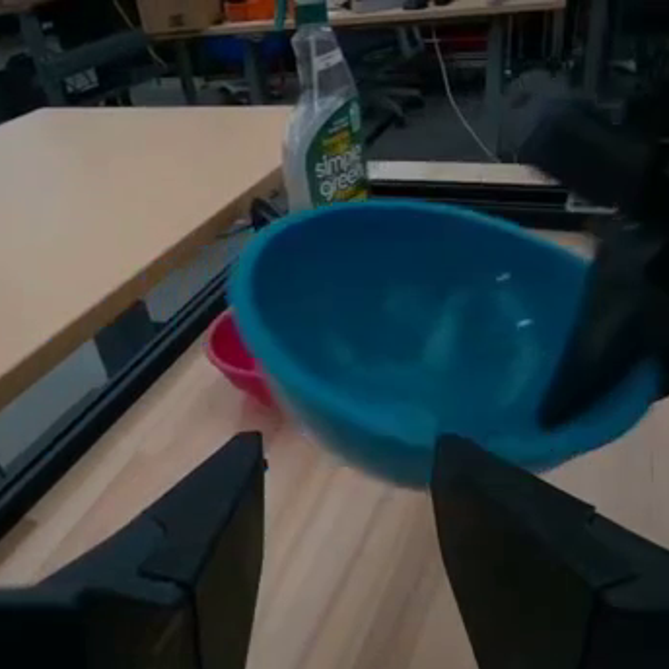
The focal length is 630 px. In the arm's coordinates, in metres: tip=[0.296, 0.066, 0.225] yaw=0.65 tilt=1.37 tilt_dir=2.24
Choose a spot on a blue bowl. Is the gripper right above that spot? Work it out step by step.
Blue bowl: pixel (403, 300)
Spot straight below the gripper: below the image
Gap right in the image ≈ 0.029 m
Gap up in the image ≈ 0.189 m
Image right, in the arm's axes = (cos(yaw), sin(yaw)) = (cos(0.65), sin(0.65)) = (0.796, 0.605)
Image up, in the arm's axes = (-sin(yaw), cos(yaw)) = (-0.605, 0.796)
Move = gap right × image right + gap up × image up = 0.029 × (0.796, 0.605) + 0.189 × (-0.605, 0.796) = (-0.091, 0.168) m
New position = tip + move = (0.296, 0.066) + (-0.091, 0.168) = (0.205, 0.234) m
Length of the move = √((-0.091)² + 0.168²) = 0.191 m
Lined up (within 0.02 m)? 0.191 ≥ 0.02, so no
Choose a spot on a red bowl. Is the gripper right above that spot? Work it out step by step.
Red bowl: pixel (230, 358)
Spot straight below the gripper: below the image
Gap right in the image ≈ -0.089 m
Gap up in the image ≈ 0.330 m
Image right, in the arm's axes = (cos(yaw), sin(yaw)) = (cos(0.65), sin(0.65)) = (0.796, 0.605)
Image up, in the arm's axes = (-sin(yaw), cos(yaw)) = (-0.605, 0.796)
Move = gap right × image right + gap up × image up = -0.089 × (0.796, 0.605) + 0.330 × (-0.605, 0.796) = (-0.270, 0.209) m
New position = tip + move = (0.296, 0.066) + (-0.270, 0.209) = (0.026, 0.275) m
Length of the move = √((-0.270)² + 0.209²) = 0.341 m
Lined up (within 0.02 m)? 0.341 ≥ 0.02, so no
